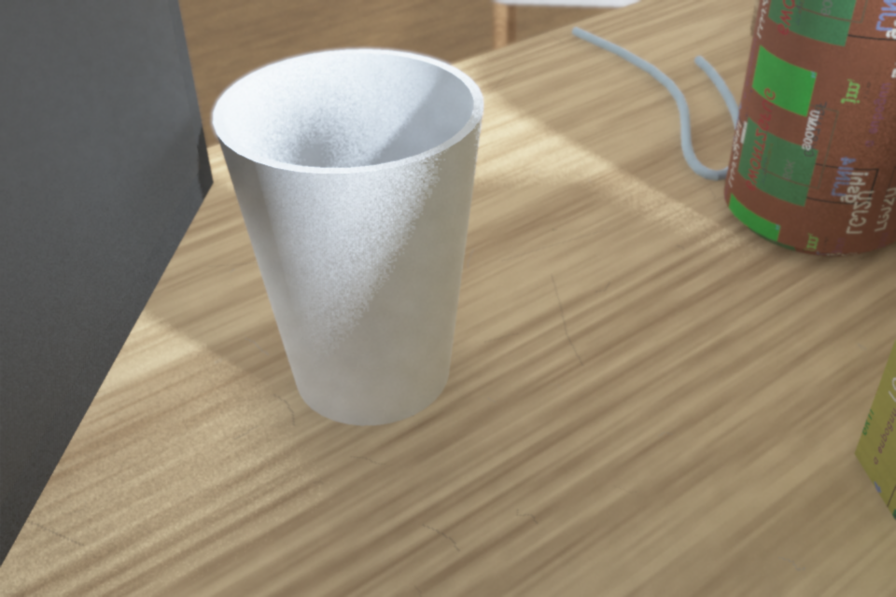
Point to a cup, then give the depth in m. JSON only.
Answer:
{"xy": [357, 228], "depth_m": 0.274}

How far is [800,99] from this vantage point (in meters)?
0.373

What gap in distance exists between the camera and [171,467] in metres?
0.323

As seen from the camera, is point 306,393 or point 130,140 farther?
point 306,393

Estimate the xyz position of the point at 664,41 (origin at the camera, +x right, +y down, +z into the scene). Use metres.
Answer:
(0.135, -0.160, 0.595)

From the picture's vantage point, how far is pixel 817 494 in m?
0.309

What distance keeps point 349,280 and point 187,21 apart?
2.878 meters

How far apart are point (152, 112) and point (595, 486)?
0.179 m

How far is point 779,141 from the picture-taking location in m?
0.389

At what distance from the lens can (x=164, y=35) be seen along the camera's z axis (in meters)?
0.260

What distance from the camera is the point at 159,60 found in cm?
25.7

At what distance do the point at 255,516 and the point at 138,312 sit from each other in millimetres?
88

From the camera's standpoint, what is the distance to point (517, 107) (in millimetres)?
528

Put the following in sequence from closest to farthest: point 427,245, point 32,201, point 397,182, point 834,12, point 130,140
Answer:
point 32,201 < point 130,140 < point 397,182 < point 427,245 < point 834,12

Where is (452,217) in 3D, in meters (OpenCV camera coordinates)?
(0.001, -0.025, 0.291)

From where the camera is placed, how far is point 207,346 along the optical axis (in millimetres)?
373

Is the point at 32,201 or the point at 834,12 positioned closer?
the point at 32,201

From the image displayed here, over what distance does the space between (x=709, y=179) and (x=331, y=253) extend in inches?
9.74
